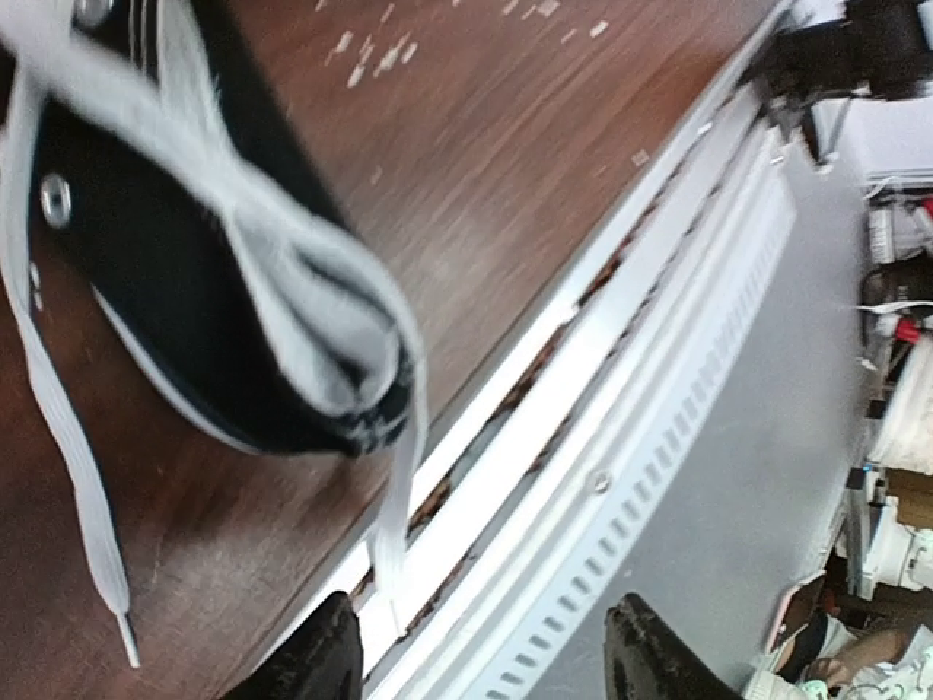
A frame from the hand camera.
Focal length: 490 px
whats the distance gripper tips -> the white metal rail seen at (613, 395)
Give it in centimeters. Tell me briefly.
Answer: About 14.0 centimetres.
